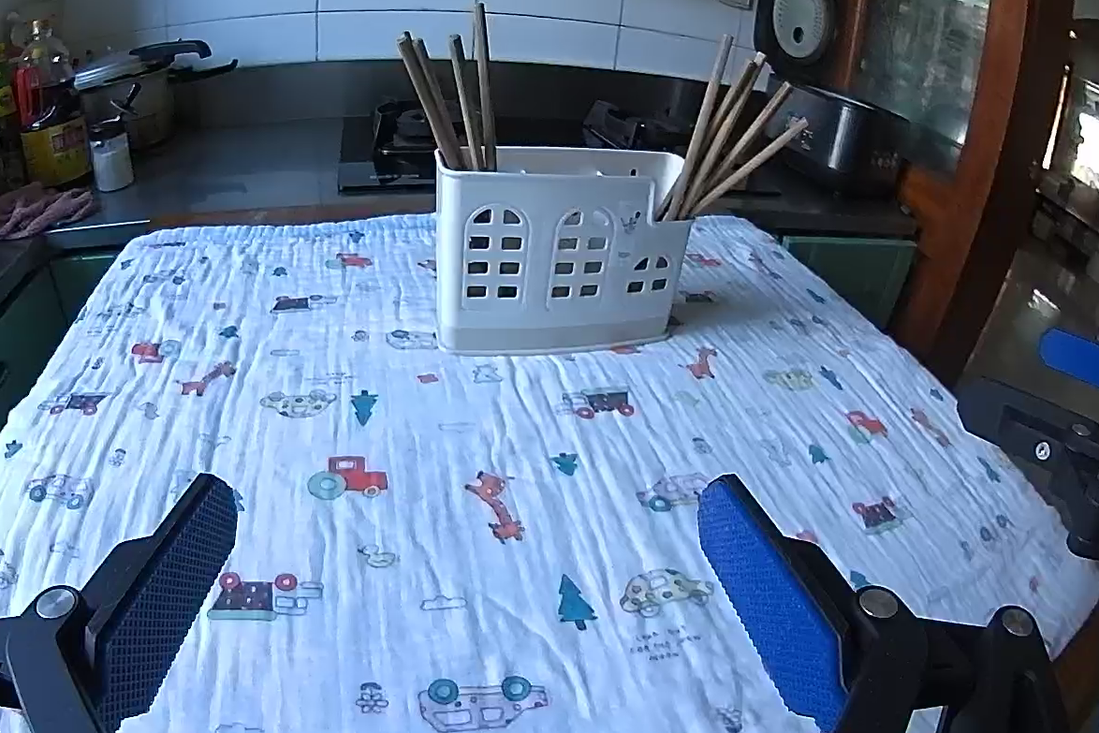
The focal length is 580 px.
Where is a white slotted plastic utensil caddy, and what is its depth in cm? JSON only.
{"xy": [552, 251], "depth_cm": 40.0}
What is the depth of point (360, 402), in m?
0.381
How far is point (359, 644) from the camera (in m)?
0.234
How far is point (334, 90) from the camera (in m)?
1.115
